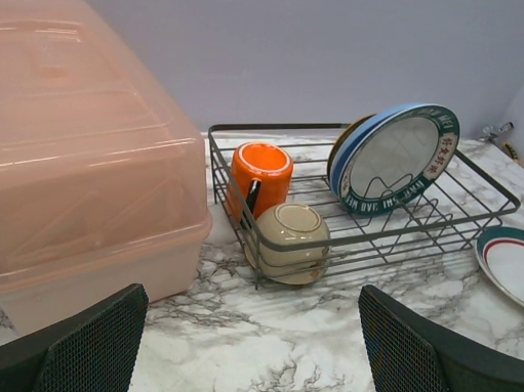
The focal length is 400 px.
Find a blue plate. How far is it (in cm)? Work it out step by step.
Pixel: (400, 150)
Edge pixels: (335, 194), (456, 116)
Span in pixels = √((456 - 335)² + (194 - 116)²) = 144 px
True span ≈ 20.2 cm
Distance = focal length × true span / span in pixels = 400 × 20.2 / 144 = 56.1 cm
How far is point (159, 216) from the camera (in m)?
0.377
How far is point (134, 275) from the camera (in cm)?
40.7
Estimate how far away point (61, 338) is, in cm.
9.4
